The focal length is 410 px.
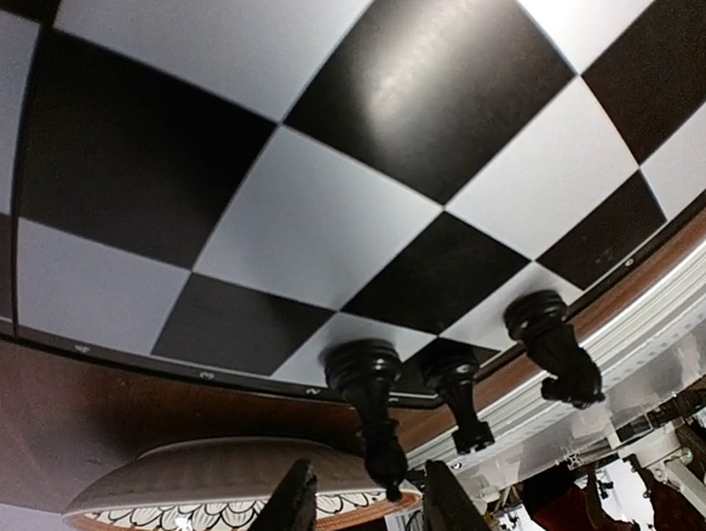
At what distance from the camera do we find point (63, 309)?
0.07 m

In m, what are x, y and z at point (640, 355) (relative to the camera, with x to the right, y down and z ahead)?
(0.189, 0.060, 0.219)

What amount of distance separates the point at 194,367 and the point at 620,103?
4.12 inches

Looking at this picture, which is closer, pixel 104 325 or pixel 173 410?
pixel 104 325

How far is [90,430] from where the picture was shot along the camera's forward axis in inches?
5.81

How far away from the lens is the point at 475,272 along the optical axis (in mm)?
83

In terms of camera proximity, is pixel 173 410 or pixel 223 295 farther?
pixel 173 410

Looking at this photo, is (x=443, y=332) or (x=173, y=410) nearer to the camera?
(x=443, y=332)

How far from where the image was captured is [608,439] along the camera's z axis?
2.011 feet

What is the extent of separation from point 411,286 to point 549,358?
41 mm

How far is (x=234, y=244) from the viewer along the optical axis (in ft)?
0.21

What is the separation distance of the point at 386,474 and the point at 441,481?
0.01 meters

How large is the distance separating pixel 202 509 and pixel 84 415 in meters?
0.16

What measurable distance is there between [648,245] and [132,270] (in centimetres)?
12.3

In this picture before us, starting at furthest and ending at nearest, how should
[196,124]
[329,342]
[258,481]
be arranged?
1. [258,481]
2. [329,342]
3. [196,124]

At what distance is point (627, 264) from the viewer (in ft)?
0.32

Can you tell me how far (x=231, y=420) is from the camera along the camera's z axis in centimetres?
15.9

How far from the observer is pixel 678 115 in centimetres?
5.9

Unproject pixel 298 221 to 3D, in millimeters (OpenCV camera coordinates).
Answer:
(-9, -7, 63)

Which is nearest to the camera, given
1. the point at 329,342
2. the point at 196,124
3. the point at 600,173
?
the point at 196,124

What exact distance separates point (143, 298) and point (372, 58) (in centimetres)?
5.7

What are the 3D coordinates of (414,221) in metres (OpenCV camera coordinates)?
(0.010, -0.007, 0.068)

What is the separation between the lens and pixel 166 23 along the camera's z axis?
36 millimetres
